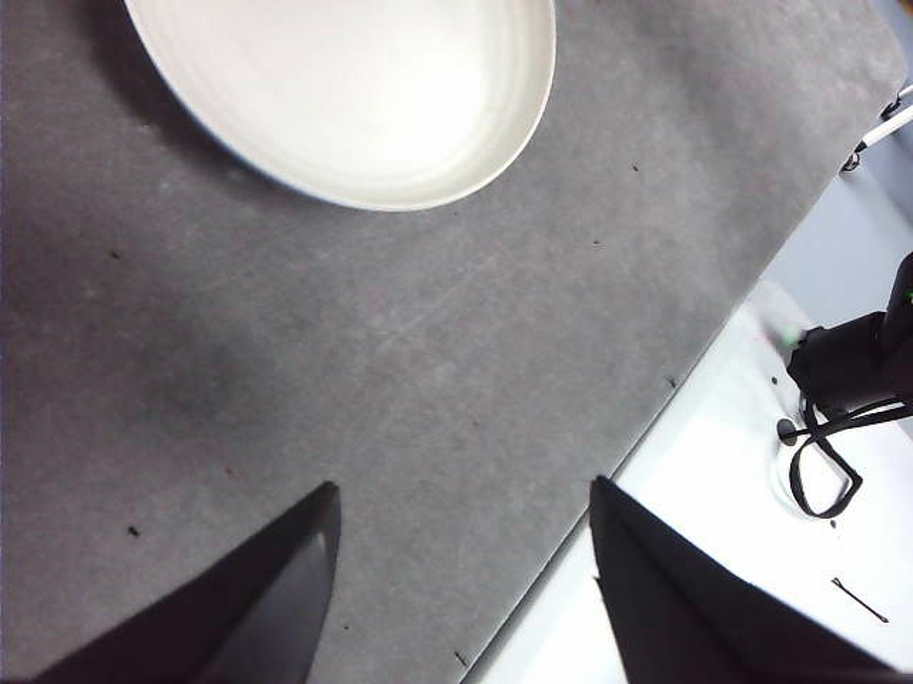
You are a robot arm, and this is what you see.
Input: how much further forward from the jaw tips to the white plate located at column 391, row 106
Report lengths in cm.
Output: 30.3cm
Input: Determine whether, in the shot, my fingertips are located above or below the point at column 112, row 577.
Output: above
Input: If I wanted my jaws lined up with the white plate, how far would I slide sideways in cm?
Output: left: 4.6cm
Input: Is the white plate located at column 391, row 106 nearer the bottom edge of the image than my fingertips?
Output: no
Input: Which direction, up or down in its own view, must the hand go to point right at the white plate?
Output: up
